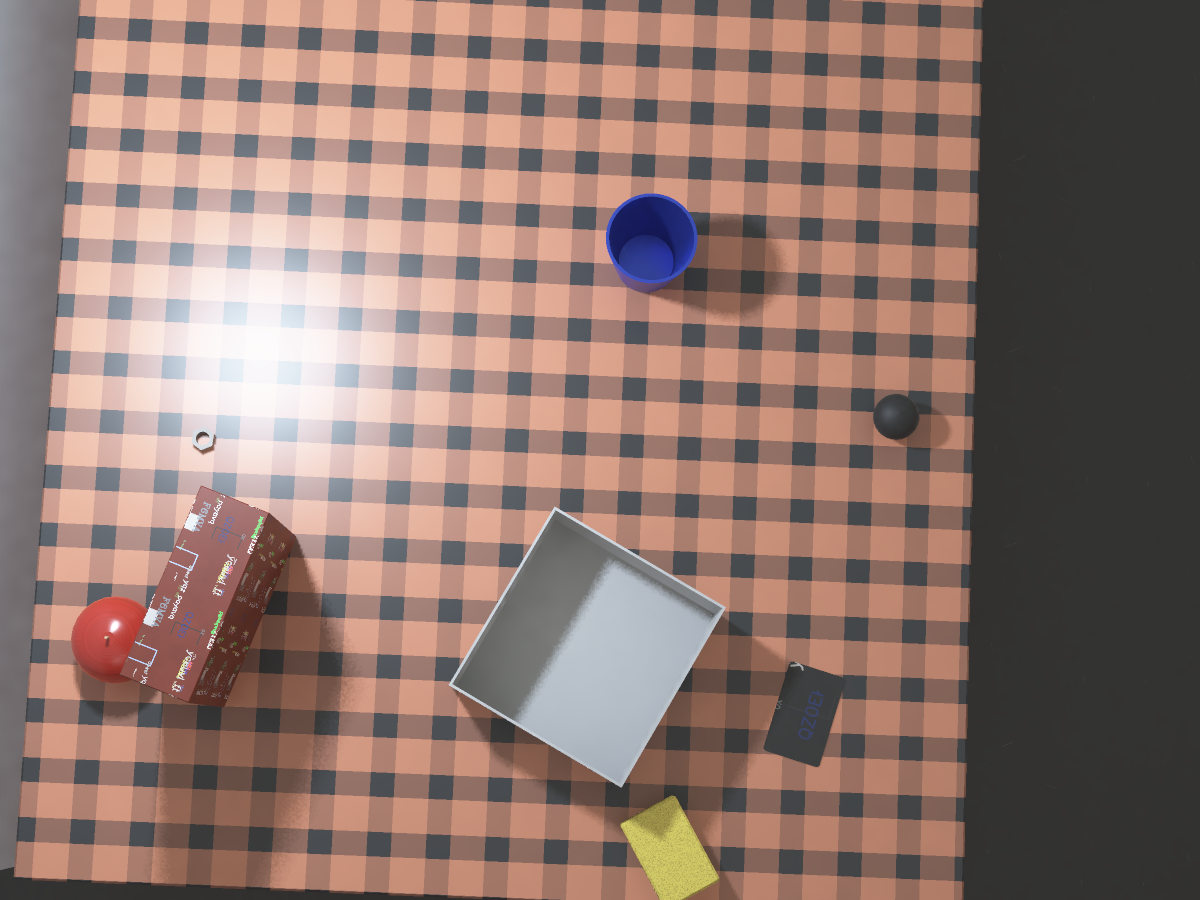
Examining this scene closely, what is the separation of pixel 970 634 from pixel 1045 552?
15.0cm

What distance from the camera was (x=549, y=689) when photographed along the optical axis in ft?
6.853

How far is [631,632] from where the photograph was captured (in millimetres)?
2098

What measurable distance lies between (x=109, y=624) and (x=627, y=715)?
0.474 meters

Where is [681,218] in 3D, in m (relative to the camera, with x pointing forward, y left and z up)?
(2.064, -0.074, 0.210)

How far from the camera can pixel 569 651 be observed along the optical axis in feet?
6.869

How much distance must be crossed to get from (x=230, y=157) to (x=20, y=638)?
0.585m

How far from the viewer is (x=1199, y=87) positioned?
3119mm

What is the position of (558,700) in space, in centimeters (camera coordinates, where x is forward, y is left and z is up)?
(208.8, 3.8, -23.0)

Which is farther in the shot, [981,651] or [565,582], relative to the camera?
[981,651]

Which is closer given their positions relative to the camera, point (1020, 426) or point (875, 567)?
point (875, 567)

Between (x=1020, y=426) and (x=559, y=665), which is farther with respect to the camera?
(x=1020, y=426)

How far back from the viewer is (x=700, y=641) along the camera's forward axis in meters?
2.062

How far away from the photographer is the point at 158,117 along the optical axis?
215.0cm

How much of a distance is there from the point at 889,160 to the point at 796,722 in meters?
0.539

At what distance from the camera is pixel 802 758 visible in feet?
6.855

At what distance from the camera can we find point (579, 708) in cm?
208.7
